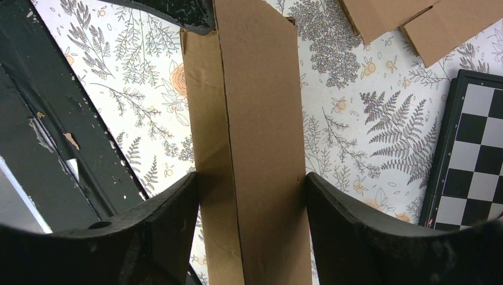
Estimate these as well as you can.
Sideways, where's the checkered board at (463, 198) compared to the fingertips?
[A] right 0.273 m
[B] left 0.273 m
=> [A] right 0.273 m
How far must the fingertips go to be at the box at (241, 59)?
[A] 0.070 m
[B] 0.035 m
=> [A] 0.070 m
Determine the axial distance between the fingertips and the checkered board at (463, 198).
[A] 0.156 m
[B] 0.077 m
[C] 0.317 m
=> [B] 0.077 m
